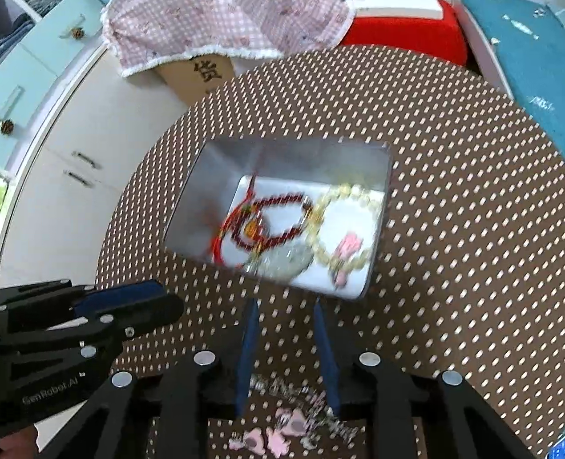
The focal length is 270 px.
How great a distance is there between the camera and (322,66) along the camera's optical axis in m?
0.291

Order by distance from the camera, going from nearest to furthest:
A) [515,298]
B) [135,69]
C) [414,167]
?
[515,298] → [414,167] → [135,69]

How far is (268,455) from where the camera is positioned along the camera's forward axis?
0.165 metres

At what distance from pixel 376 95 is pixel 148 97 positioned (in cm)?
99.0

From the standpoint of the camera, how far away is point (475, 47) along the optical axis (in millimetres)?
675

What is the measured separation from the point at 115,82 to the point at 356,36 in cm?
96.5

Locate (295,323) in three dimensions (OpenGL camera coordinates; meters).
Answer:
(0.010, -0.071, -0.200)

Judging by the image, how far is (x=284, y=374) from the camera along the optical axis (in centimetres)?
18.8

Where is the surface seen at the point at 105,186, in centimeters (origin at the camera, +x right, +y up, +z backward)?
(-61.9, 15.7, -80.9)

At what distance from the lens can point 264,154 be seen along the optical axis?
210mm

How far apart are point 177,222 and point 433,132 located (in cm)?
23.3

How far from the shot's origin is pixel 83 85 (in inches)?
25.09

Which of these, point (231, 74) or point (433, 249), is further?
point (231, 74)

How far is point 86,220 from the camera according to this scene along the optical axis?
75.2cm

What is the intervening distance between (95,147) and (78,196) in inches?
6.90

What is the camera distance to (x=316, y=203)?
22.5 cm

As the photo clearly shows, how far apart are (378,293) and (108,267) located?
313mm

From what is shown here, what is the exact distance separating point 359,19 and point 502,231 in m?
1.114

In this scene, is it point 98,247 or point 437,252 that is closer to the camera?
point 437,252

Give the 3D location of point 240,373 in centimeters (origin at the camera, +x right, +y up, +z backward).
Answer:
(-1.3, -4.4, -7.5)

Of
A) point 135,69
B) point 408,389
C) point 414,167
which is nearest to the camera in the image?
point 408,389

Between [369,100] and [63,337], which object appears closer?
[63,337]

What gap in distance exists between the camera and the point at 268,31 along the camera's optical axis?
30.25 inches
